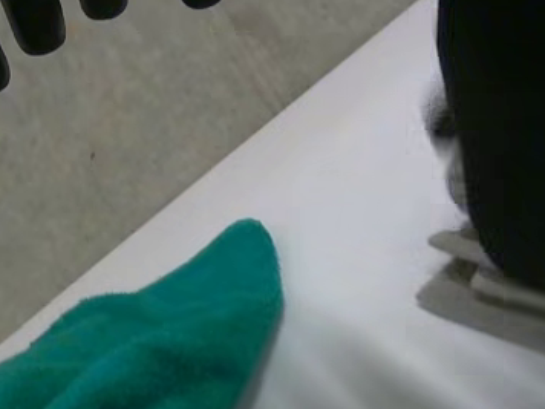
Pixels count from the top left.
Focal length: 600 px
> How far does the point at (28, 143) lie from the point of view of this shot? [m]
0.637m
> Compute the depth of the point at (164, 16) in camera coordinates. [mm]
662mm
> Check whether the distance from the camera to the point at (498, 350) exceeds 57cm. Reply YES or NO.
NO
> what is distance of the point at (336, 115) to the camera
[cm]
59.0cm
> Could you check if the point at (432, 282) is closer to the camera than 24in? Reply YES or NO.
YES
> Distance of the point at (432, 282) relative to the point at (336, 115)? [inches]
12.0in
